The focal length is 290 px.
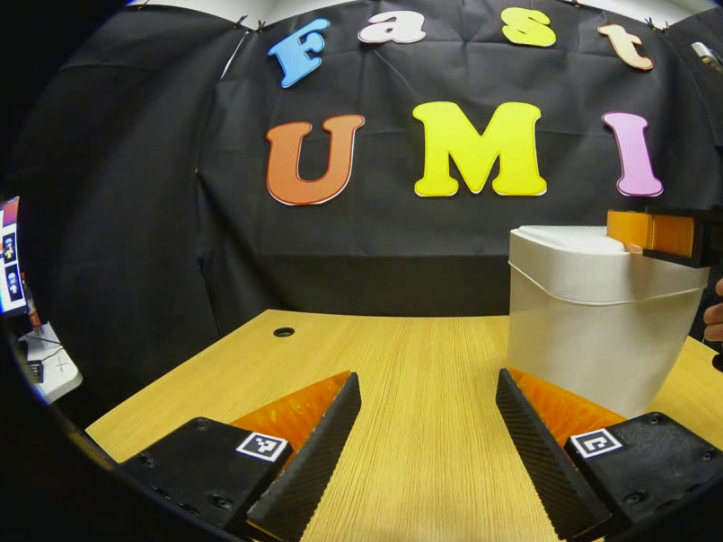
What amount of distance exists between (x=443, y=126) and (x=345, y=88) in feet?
1.04

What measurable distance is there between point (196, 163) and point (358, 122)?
538 millimetres

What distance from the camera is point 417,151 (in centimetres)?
62.6

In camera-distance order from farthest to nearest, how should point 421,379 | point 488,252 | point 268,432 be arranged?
point 488,252 → point 421,379 → point 268,432

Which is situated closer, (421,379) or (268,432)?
(268,432)

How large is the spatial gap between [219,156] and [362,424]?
86.2 cm

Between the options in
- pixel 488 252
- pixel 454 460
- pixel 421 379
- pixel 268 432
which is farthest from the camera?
pixel 488 252

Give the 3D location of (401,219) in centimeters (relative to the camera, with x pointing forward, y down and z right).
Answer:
(65.7, -13.7, 9.0)

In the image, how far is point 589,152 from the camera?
0.52 m

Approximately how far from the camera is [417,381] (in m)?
0.40

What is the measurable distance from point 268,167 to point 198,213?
11.31 inches

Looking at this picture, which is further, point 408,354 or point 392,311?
point 392,311

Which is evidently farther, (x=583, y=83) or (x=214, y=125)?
(x=214, y=125)

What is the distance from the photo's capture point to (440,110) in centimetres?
58.6

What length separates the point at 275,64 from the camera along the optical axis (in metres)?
0.69

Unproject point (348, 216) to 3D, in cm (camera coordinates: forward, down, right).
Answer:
(69.2, -14.9, -3.4)

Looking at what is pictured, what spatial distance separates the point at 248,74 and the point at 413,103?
2.007 feet

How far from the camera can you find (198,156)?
751 millimetres

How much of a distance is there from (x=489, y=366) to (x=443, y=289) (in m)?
0.28

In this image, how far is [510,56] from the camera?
51.2cm

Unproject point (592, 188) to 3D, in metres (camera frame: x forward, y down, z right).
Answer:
(0.536, -0.245, 0.584)

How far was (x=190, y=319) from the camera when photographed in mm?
761

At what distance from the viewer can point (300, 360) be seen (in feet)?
1.64
